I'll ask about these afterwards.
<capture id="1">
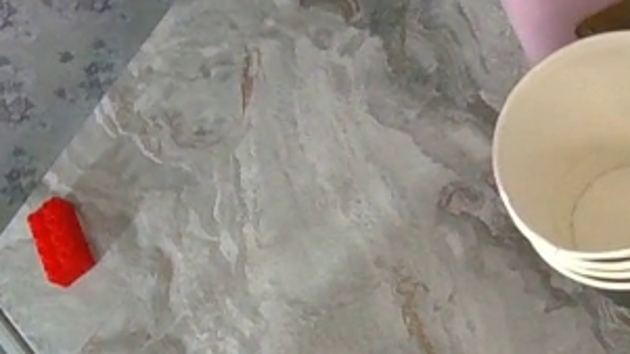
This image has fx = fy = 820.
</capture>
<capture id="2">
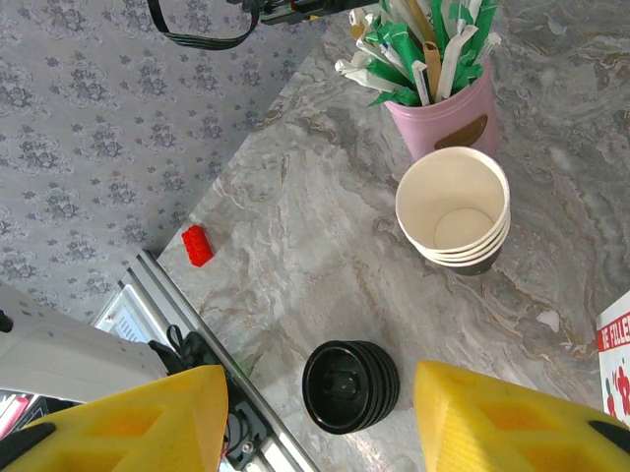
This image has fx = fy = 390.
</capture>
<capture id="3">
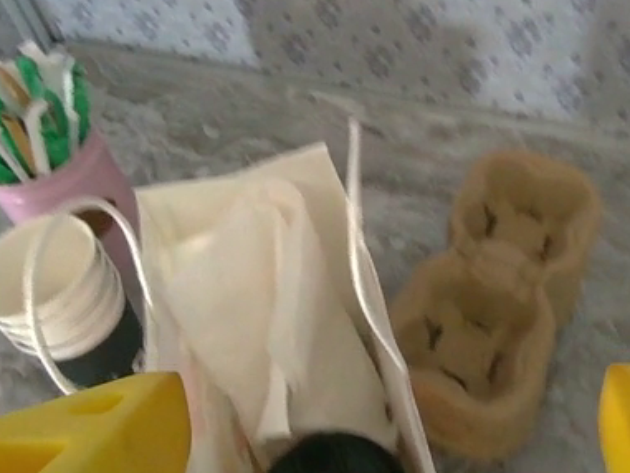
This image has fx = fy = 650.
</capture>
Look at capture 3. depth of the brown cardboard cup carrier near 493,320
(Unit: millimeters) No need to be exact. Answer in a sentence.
The camera's distance to the brown cardboard cup carrier near 493,320 comes out to 459mm.
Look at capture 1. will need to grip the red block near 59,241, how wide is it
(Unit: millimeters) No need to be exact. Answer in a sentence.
To fit around the red block near 59,241, the fingers should spread 37mm.
